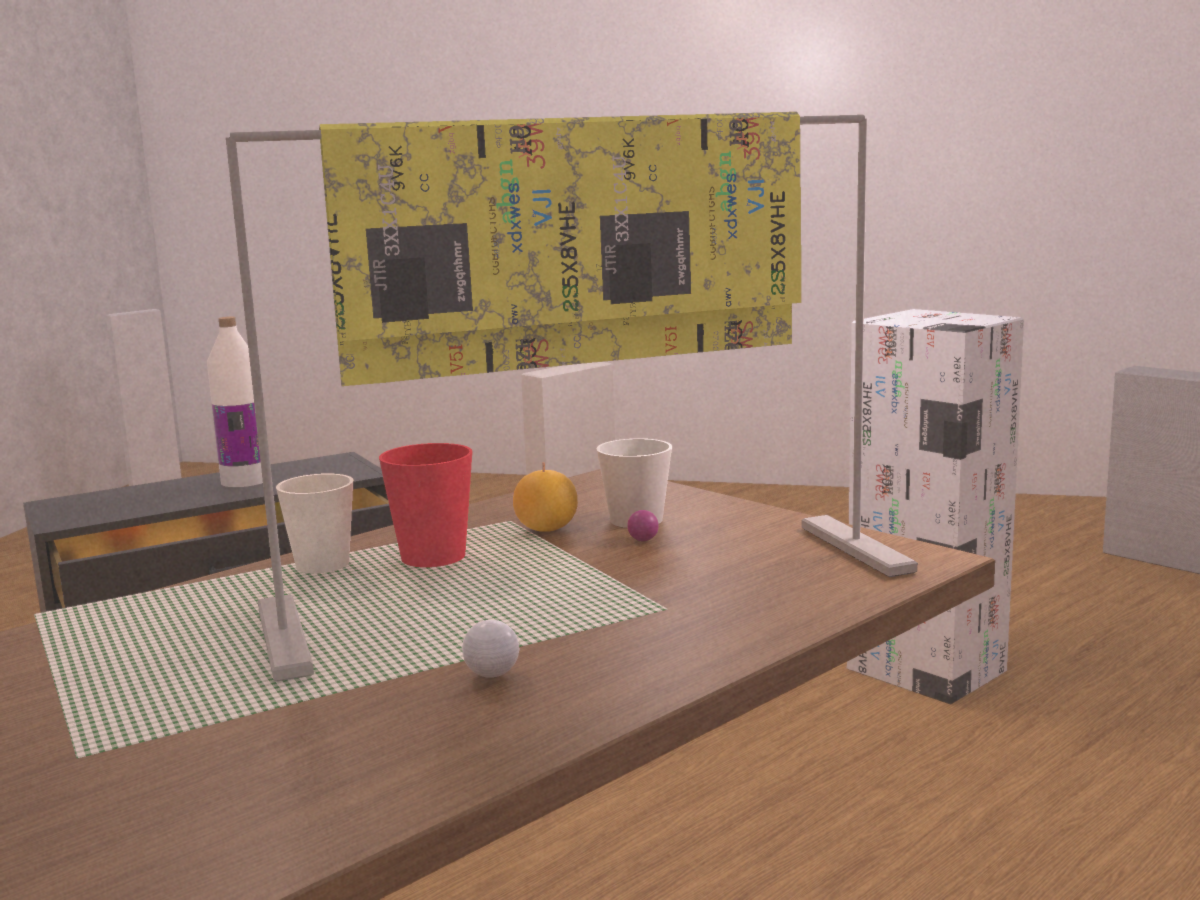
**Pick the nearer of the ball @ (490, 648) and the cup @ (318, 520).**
the ball

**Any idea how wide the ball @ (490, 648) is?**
4 cm

